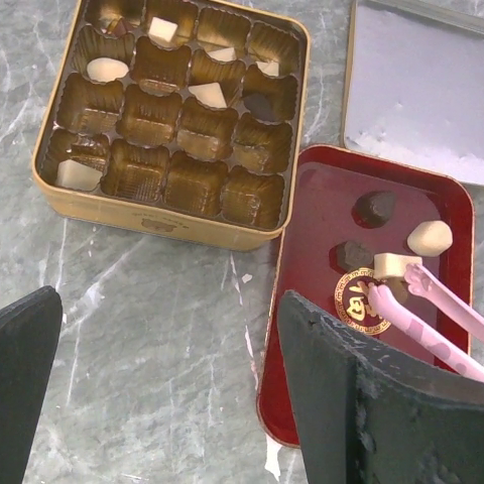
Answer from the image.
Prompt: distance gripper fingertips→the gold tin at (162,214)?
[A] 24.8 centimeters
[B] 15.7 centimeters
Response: B

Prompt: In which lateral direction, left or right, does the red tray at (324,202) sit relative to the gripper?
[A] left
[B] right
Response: B

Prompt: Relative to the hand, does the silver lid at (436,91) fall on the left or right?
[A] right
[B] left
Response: A

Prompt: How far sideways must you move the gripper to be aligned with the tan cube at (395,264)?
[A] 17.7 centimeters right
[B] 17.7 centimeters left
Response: A

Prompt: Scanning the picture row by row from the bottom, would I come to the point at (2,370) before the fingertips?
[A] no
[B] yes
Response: B

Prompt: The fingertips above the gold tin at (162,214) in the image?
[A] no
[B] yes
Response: A

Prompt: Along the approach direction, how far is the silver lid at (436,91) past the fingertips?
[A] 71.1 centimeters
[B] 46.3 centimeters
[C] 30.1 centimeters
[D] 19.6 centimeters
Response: C

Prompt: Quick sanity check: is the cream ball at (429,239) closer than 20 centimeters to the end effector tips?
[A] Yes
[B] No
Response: B

